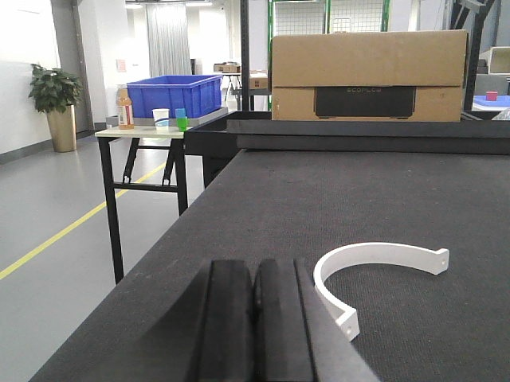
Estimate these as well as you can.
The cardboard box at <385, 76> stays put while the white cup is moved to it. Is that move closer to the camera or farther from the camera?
closer

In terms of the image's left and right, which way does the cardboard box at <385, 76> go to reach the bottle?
left

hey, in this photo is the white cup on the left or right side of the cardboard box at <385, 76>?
left

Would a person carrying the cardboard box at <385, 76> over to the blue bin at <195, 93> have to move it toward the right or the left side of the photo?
left

